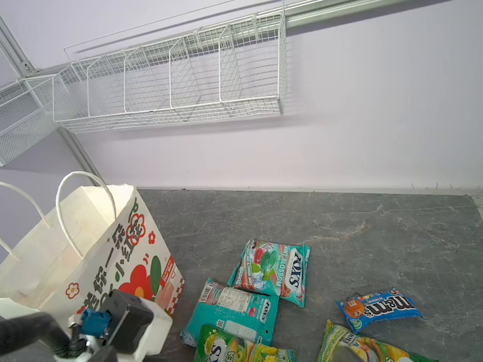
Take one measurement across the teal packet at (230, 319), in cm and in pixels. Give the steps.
Real size ≈ 15.4 cm
Edges: (194, 310), (273, 331)
Size in the image = √((273 - 194)² + (331 - 310)²) = 82 px
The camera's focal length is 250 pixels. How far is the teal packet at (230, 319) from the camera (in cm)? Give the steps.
Depth = focal length · real size / size in the image = 250 · 15.4 / 82 = 47.0 cm
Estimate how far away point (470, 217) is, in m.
0.531
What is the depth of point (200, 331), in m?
0.456
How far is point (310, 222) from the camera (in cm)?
62.1
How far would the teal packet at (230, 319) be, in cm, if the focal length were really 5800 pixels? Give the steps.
Depth = focal length · real size / size in the image = 5800 · 15.4 / 82 = 1089.3 cm
